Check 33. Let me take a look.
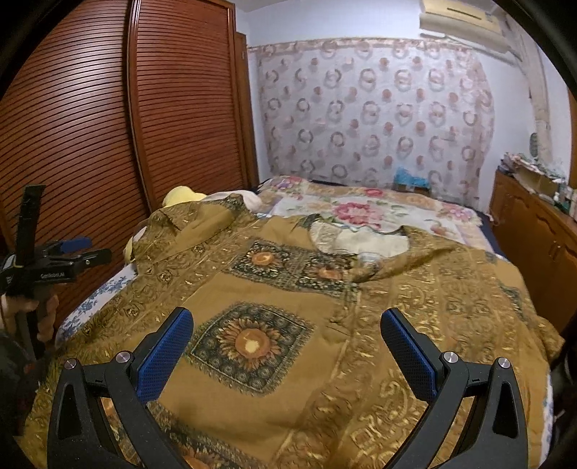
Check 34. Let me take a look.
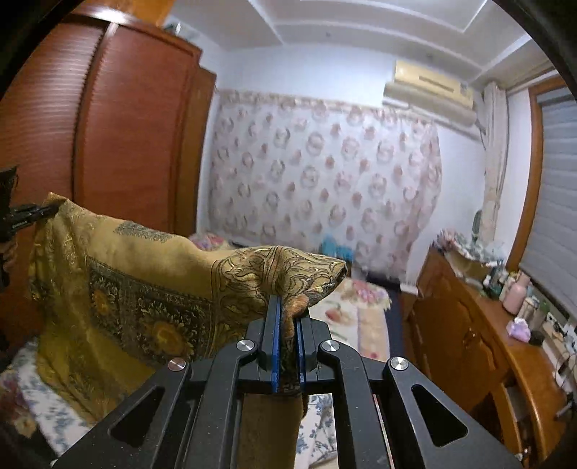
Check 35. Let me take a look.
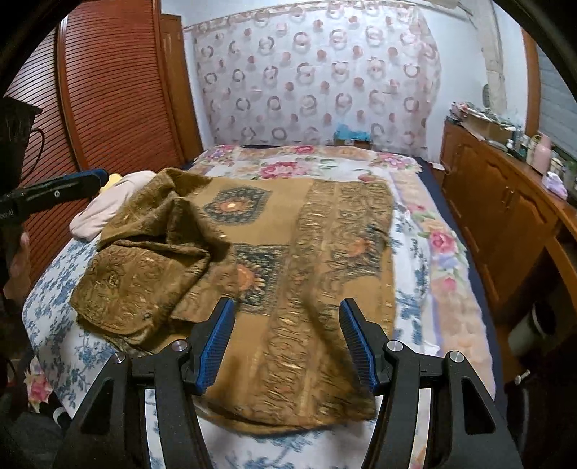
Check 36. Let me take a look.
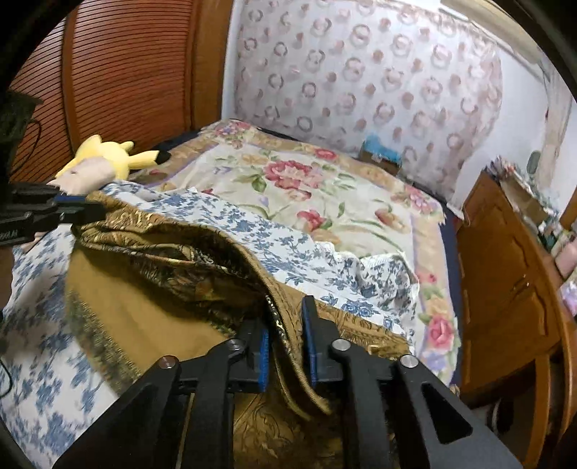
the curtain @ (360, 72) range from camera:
1.24 metres
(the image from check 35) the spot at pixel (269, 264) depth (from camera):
0.22 metres
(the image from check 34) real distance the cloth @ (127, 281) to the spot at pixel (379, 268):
1.71 metres
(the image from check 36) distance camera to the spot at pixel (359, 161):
1.16 metres
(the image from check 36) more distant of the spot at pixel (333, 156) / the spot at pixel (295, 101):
the spot at pixel (295, 101)
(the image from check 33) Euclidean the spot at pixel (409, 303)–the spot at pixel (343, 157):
1.95 metres
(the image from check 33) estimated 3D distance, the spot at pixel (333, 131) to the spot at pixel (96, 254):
1.99 metres
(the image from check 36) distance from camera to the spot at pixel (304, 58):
1.32 metres
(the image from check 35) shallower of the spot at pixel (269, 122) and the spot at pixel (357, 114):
the spot at pixel (357, 114)
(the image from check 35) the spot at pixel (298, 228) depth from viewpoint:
0.24 metres
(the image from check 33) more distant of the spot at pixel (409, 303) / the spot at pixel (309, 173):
the spot at pixel (309, 173)
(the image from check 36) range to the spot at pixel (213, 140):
1.07 metres
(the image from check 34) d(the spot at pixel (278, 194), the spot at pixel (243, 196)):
0.30 metres
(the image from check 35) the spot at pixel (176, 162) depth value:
1.28 metres
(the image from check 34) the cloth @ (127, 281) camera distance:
0.14 metres
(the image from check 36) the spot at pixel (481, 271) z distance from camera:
1.03 metres
